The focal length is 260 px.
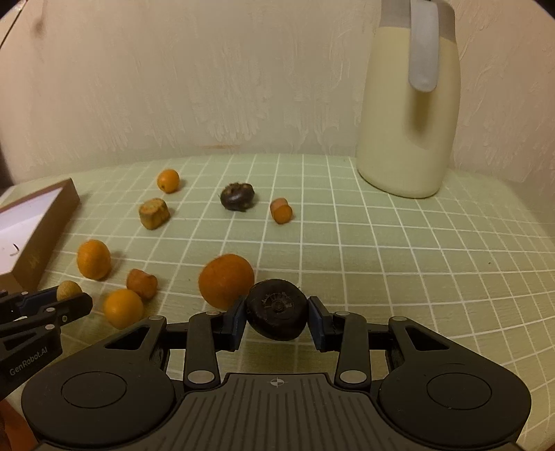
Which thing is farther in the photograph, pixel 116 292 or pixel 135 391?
pixel 116 292

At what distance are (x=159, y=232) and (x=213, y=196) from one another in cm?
8.6

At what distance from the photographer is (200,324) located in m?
0.086

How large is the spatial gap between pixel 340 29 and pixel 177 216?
14.01 inches

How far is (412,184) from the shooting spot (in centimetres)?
29.2

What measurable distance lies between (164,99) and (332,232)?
36.4cm

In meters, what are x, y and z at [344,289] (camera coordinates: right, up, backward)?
(0.056, -0.042, -0.210)

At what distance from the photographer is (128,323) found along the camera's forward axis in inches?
6.64

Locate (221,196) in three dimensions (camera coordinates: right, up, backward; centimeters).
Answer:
(-6.5, 5.0, -29.4)

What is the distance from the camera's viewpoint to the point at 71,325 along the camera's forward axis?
17.5 cm

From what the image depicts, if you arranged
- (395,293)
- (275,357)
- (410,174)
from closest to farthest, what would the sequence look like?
1. (275,357)
2. (395,293)
3. (410,174)

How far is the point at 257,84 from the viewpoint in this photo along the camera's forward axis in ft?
1.169

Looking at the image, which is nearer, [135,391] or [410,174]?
[135,391]

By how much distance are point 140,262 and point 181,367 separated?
0.416 ft

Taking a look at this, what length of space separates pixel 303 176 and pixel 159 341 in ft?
1.018

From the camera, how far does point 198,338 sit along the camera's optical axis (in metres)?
0.077

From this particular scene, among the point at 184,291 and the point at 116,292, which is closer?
the point at 116,292

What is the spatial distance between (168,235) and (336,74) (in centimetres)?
33.4

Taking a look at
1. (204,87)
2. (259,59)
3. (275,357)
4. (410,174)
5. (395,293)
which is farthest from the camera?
(204,87)

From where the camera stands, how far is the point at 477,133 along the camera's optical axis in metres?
0.348

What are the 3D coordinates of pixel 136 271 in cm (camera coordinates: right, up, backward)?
(-12.2, -2.7, -20.0)

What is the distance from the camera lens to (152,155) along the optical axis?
449 millimetres

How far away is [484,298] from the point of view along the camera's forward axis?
187 mm
